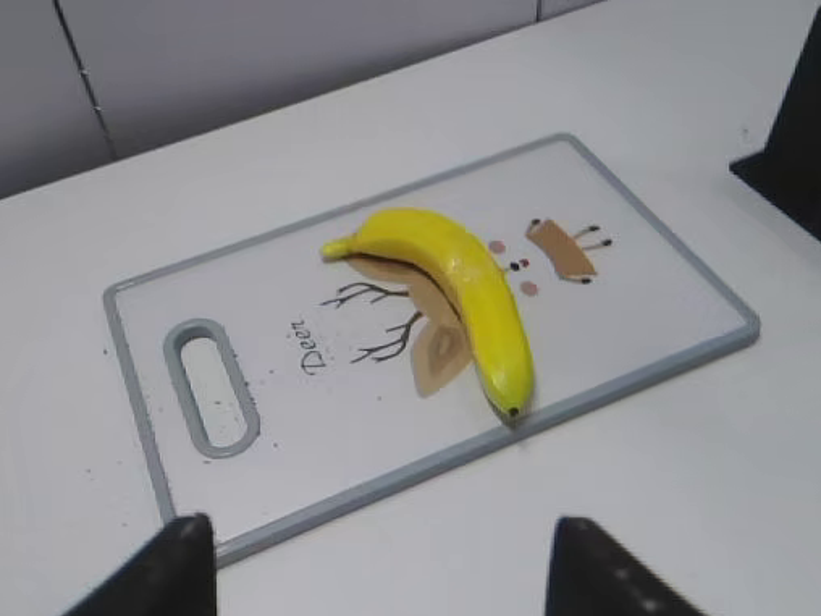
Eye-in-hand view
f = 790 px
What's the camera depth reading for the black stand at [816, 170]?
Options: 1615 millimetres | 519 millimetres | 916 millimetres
519 millimetres
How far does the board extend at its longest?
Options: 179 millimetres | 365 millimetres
365 millimetres
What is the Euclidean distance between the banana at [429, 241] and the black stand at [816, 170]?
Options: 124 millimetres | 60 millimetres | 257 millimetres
257 millimetres
